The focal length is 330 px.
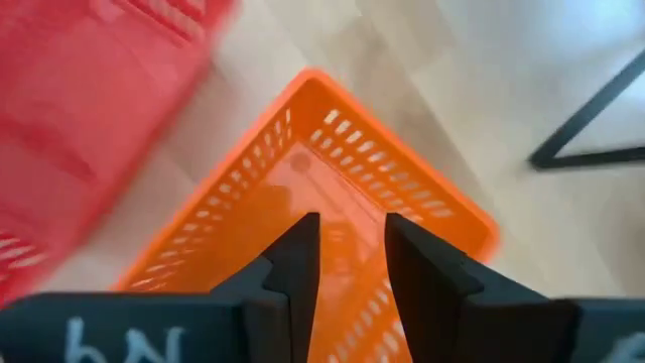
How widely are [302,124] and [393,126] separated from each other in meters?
0.064

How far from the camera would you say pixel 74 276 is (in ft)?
0.523

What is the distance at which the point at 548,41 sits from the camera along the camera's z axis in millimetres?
237

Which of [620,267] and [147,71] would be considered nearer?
[147,71]

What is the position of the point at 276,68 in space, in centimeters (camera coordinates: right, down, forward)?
(-2.7, -6.7, 19.0)

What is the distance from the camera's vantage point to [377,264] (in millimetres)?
194

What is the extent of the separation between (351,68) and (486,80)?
97 millimetres

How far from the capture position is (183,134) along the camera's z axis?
176mm

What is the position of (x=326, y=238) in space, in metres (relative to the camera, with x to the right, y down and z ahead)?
(0.002, 0.032, 0.188)

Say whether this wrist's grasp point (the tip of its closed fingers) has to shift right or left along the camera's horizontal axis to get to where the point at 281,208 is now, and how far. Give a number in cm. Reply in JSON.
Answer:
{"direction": "left", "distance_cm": 3.4}

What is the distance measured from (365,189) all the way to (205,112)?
0.326ft

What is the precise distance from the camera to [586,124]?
9.45 inches

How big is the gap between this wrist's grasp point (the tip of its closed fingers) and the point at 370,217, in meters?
0.087

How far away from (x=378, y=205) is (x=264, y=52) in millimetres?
111

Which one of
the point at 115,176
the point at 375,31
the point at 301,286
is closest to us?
the point at 301,286

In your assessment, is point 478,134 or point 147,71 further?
point 478,134

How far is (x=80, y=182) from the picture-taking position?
162mm

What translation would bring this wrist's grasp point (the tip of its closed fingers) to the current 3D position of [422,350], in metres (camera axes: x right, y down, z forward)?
(0.013, 0.022, -0.031)

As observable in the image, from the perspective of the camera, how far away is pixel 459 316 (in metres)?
0.061

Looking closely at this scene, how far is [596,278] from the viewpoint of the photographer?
0.767ft

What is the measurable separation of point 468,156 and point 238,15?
16.8 cm

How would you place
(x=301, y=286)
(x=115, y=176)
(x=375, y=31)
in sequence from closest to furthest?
(x=301, y=286) < (x=115, y=176) < (x=375, y=31)

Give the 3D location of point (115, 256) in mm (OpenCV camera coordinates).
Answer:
(-105, 37, 164)

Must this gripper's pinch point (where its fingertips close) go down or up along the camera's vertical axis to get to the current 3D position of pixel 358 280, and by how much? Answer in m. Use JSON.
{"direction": "down", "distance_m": 0.039}

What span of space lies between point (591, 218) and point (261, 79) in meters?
0.252

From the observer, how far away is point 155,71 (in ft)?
0.572

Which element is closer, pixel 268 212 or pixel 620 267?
pixel 268 212
